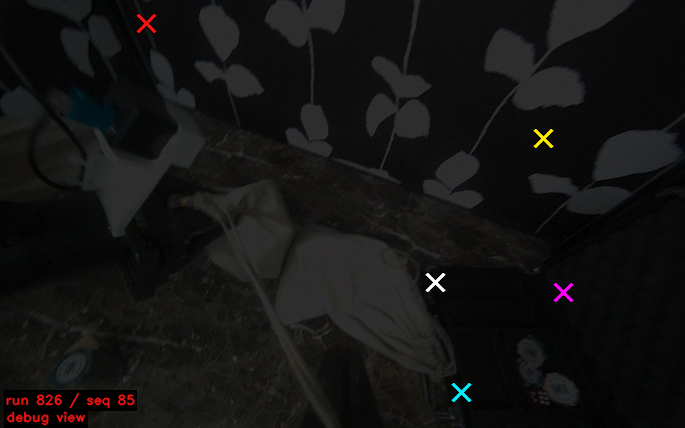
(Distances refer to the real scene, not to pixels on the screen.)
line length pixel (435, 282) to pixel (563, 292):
22 cm
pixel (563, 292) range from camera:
41 cm
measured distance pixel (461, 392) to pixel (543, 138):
44 cm
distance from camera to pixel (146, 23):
59 cm
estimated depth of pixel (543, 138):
44 cm
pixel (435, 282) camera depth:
41 cm
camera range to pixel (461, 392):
32 cm
